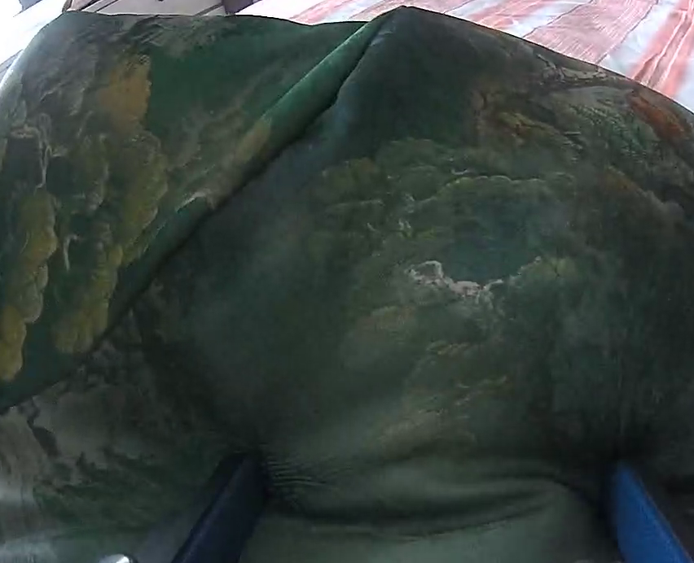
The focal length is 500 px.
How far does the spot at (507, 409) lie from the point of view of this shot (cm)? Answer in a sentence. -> Along the camera's viewing axis, the spot at (507, 409) is 9.6 cm out.
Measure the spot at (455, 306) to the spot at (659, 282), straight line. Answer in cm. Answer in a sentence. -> Between the spot at (455, 306) and the spot at (659, 282), the distance is 5.2 cm.
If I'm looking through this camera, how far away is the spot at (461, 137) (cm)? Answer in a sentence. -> Seen from the camera, the spot at (461, 137) lies at a depth of 12.3 cm.
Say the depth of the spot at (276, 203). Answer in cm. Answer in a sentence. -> The distance between the lens and the spot at (276, 203) is 12.2 cm.
